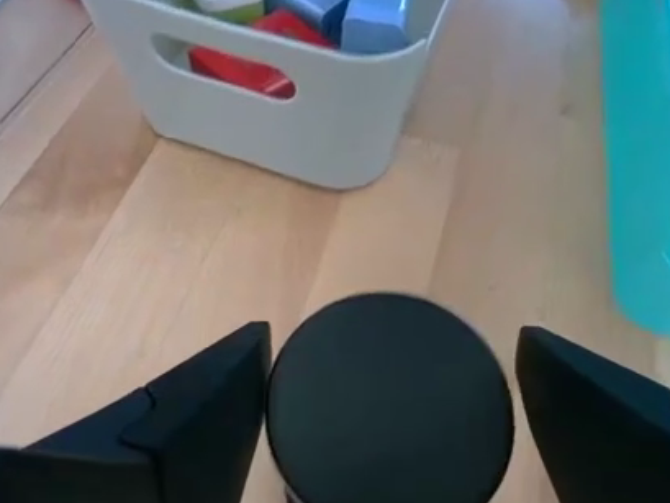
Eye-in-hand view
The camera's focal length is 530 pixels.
Can you estimate how far the point at 97,161 is from the grey bin at 289,118? Measure in centimetres. A rough figure will do. Don't use digits. Ten centimetres
Can you estimate how far the point at 346,371 is from the point at 662,141? Measure in centimetres. A rough figure will do. Don't use digits. Seventeen centimetres
Can you estimate how far the point at 611,428 is from the point at 662,53? Measure in centimetres. A rough figure will do. Don't use digits. Twenty centimetres
